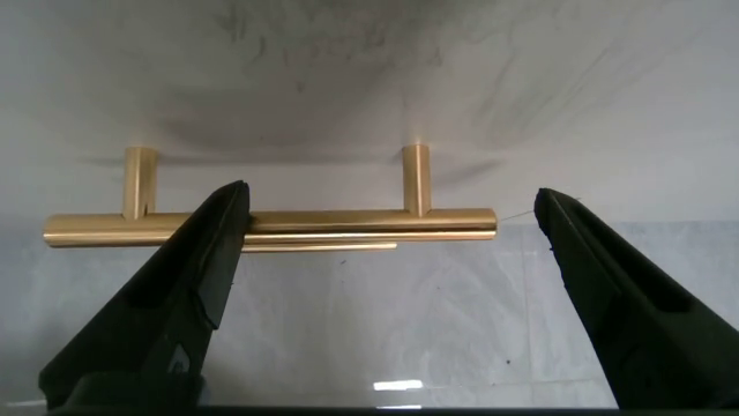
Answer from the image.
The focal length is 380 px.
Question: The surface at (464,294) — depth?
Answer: Approx. 54.6 centimeters.

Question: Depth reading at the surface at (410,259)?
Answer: Approx. 54.2 centimeters.

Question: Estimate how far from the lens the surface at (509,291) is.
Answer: Approx. 55.0 centimeters.

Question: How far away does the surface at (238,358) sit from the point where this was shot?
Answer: Approx. 52.2 centimeters.

